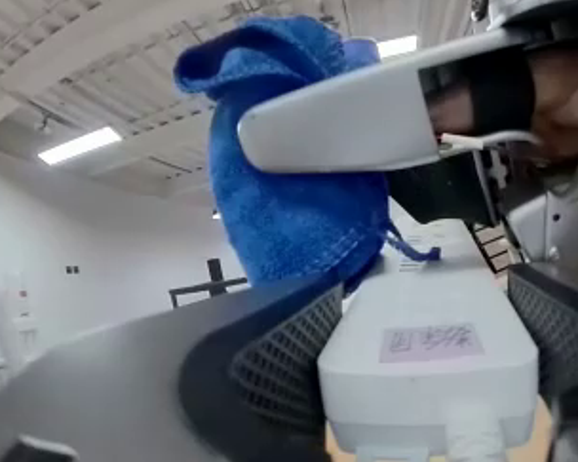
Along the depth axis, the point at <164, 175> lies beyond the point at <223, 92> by 491.6 centimeters.
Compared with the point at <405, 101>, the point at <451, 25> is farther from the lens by 179.2 centimeters.
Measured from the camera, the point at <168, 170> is 479.1 centimeters away.
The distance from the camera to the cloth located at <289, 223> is 12.6 centimeters.
